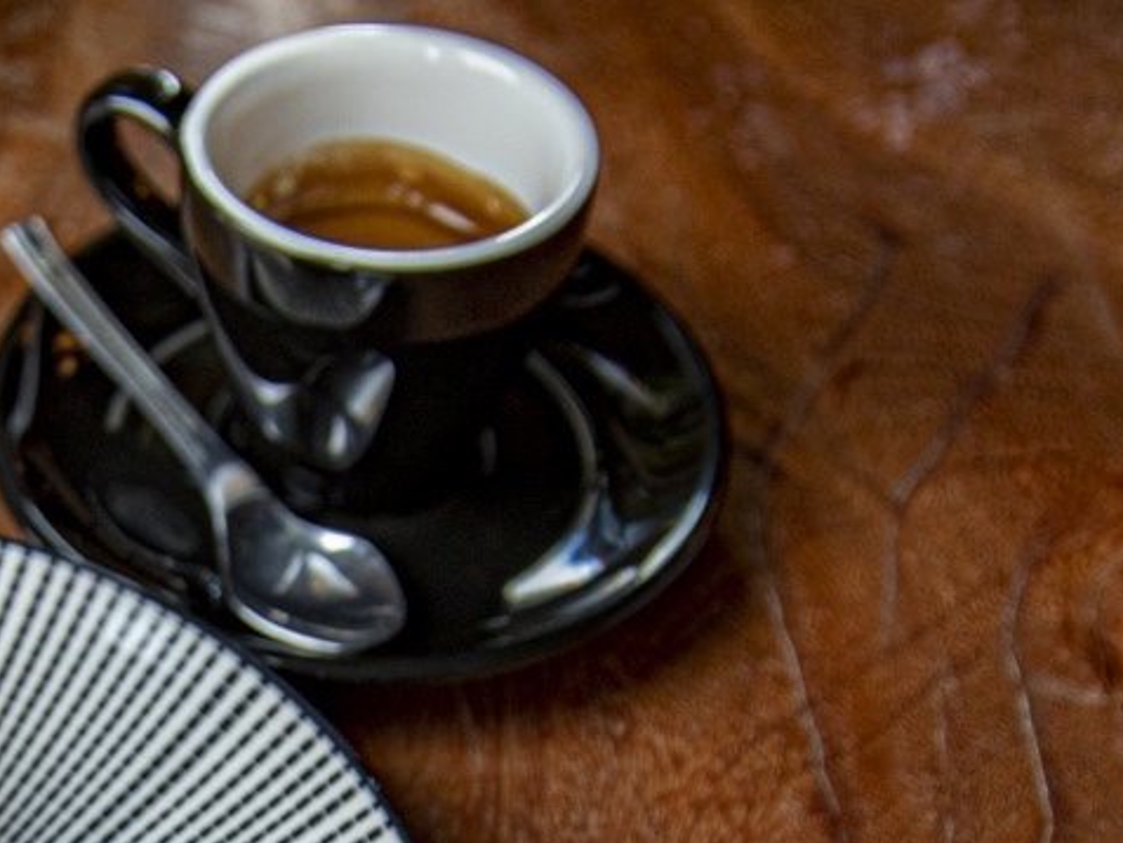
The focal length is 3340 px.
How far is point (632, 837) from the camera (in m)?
0.517
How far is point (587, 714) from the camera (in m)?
0.533
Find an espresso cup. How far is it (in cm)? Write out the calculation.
Position in the image: (356, 307)
Edge pixels: (257, 48), (469, 476)
Apparent size = √((469 - 257)² + (476 - 48)²) = 478 px
Real size ≈ 7.7 cm
Distance = focal length × real size / apparent size = 3340 × 7.7 / 478 = 53.8 cm
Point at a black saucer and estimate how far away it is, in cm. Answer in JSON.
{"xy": [455, 556], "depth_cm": 54.4}
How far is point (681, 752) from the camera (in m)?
0.527
